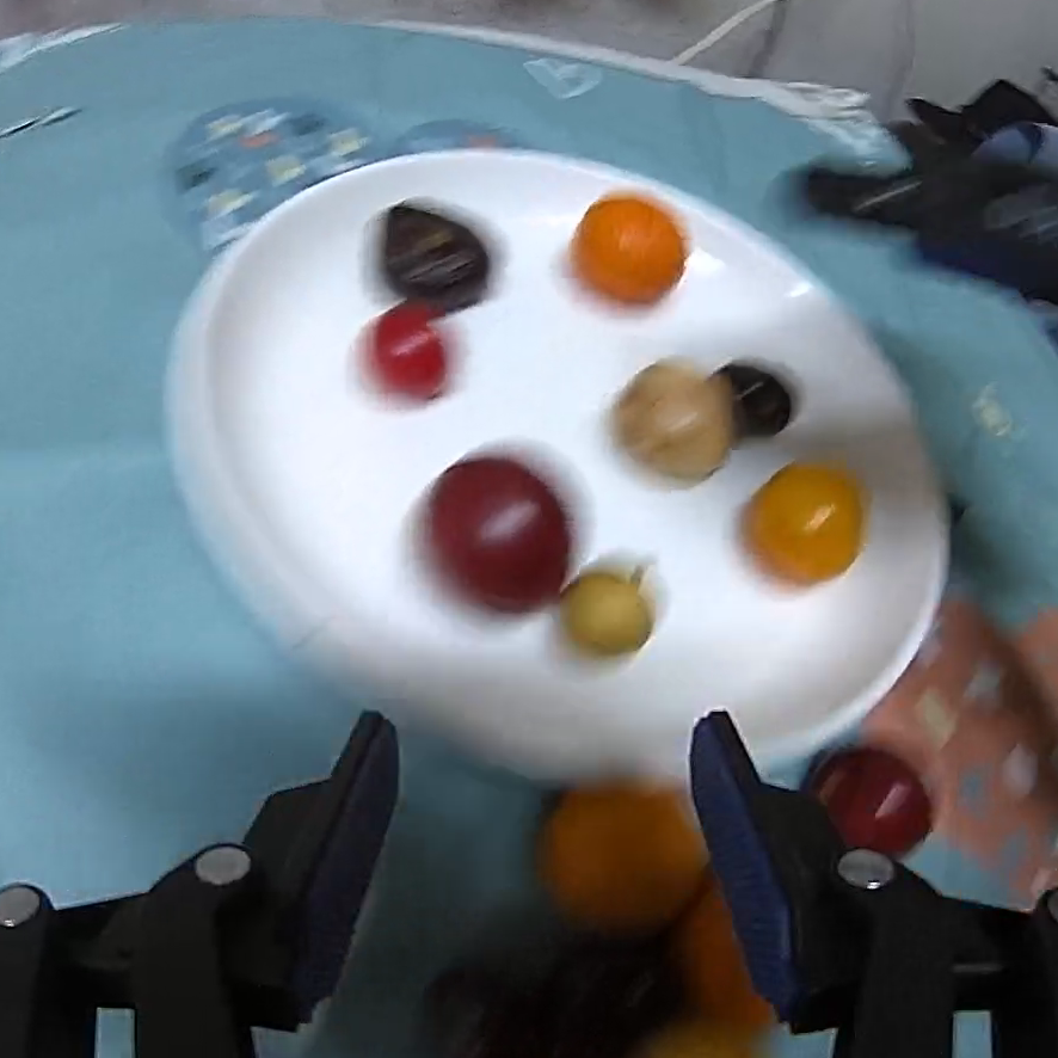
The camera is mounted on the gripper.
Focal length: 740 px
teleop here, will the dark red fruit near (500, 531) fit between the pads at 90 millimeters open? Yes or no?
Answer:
Yes
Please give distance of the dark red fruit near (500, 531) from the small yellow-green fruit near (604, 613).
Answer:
33 millimeters
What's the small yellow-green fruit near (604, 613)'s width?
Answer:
24 millimeters
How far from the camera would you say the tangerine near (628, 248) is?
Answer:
259 millimeters
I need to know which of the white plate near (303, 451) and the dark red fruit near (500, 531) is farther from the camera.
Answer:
The white plate
